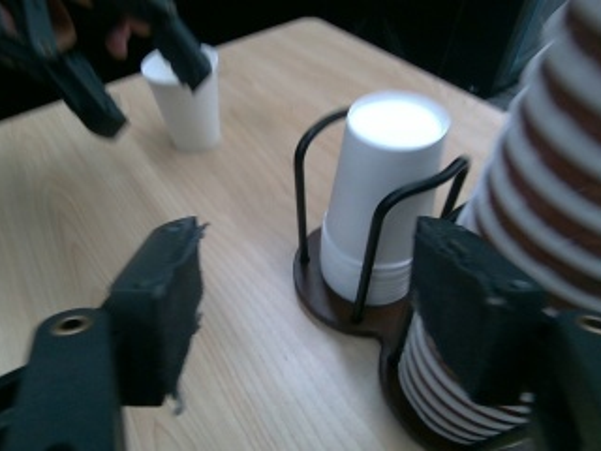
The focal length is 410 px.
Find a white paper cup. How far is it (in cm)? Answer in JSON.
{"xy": [190, 108], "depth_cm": 40.8}
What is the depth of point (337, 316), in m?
0.295
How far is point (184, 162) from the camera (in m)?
0.440
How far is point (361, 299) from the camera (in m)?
0.270
